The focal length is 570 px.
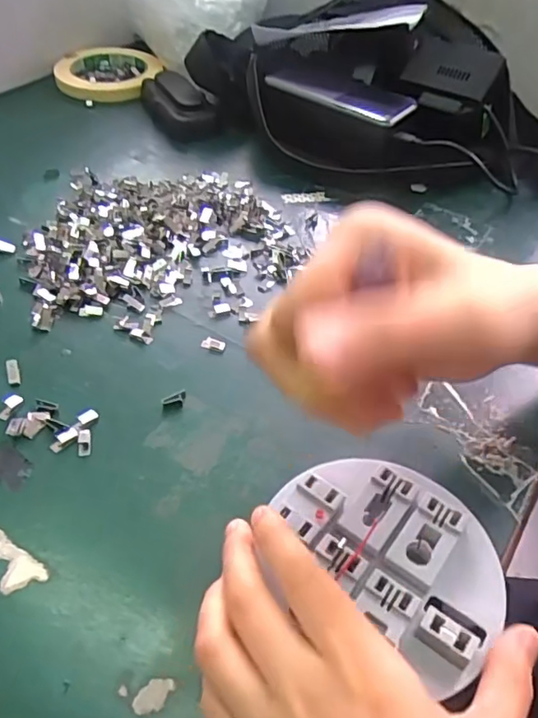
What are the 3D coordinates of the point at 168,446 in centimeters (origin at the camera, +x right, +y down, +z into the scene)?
(-5.2, 4.5, 29.3)

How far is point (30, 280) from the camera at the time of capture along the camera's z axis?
0.373 metres

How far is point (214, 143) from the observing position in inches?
20.42

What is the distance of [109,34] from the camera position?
2.149 ft

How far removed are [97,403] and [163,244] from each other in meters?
0.138

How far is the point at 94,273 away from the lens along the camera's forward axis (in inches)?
14.65

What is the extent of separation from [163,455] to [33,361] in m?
0.102

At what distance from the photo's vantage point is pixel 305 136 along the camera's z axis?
477 mm

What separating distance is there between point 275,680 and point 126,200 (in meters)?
0.341

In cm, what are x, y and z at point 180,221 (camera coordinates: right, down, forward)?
(-6.4, -9.8, 41.1)

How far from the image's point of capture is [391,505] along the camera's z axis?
0.823 ft

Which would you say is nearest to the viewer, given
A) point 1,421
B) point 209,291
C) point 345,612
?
point 345,612

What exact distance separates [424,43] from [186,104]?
0.217 meters

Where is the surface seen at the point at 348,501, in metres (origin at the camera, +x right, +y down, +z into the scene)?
(0.035, 0.063, 0.252)

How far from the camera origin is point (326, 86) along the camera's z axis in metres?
0.494

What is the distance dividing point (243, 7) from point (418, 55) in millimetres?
190

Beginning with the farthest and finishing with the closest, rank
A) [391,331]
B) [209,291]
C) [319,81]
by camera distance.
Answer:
[319,81] > [209,291] > [391,331]

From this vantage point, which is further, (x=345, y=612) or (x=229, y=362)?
(x=229, y=362)

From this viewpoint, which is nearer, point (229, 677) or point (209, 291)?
point (229, 677)

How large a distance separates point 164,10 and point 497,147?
33.9 cm

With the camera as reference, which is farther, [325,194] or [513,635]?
[325,194]

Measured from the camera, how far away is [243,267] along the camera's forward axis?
393 millimetres

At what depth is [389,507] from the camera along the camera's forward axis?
0.822 feet
